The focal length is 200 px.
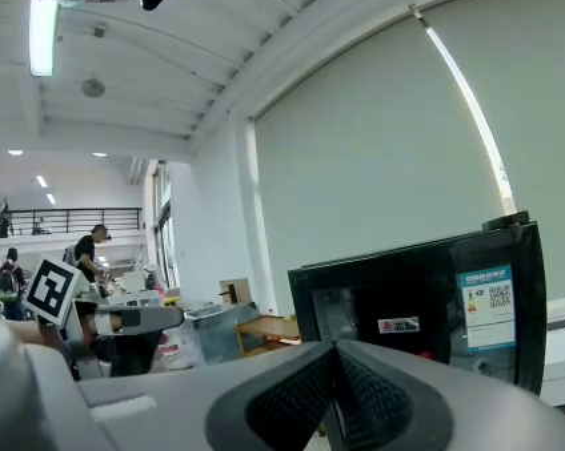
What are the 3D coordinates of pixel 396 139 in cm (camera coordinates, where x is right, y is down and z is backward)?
(60.2, -50.0, -95.8)

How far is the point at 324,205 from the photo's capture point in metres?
1.320

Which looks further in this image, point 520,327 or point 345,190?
point 345,190

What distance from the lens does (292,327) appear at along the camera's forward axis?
1065mm

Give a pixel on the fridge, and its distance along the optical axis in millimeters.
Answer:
(433,301), 188 millimeters

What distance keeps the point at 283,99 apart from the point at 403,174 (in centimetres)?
126.0

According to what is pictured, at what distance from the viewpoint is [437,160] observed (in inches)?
31.35

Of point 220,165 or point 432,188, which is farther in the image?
point 220,165

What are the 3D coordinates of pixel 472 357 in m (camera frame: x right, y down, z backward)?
(0.226, 0.165, -0.145)

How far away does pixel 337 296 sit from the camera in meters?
0.282

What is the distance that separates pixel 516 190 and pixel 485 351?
90.7 centimetres

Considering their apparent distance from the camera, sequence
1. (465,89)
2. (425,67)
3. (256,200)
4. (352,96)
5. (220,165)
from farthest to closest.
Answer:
(220,165) > (256,200) > (352,96) > (425,67) > (465,89)

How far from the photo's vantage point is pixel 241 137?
1.844 metres

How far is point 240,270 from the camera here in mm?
1734

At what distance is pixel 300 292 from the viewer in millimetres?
328

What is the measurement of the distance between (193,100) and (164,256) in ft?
13.805

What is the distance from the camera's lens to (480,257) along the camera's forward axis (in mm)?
153

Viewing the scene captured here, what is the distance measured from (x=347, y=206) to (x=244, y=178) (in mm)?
960
